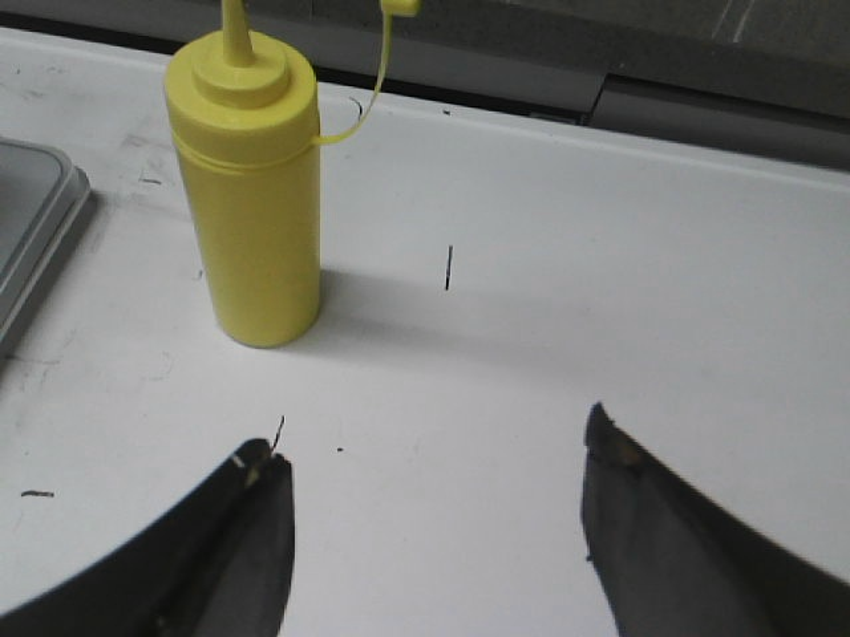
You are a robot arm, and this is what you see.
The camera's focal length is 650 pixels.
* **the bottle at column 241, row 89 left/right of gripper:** Left.
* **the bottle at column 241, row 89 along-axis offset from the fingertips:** 16.6 centimeters.
